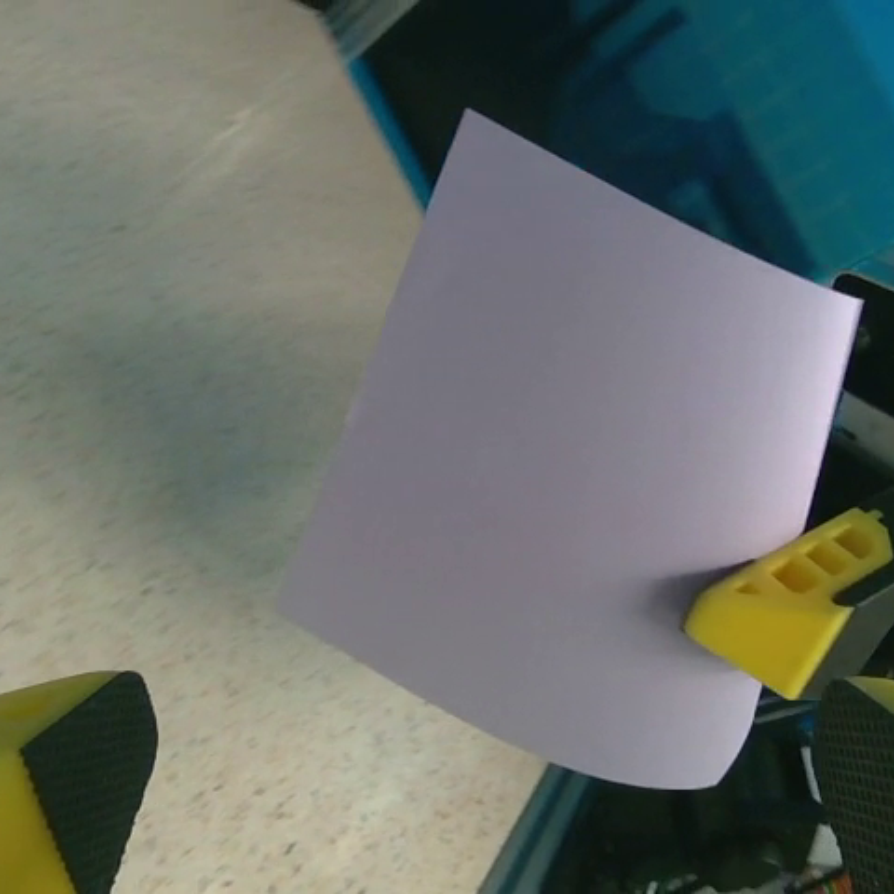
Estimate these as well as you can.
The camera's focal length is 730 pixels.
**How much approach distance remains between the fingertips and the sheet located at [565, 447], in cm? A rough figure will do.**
10 cm.

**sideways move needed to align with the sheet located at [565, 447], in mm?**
My estimate is 21 mm right.

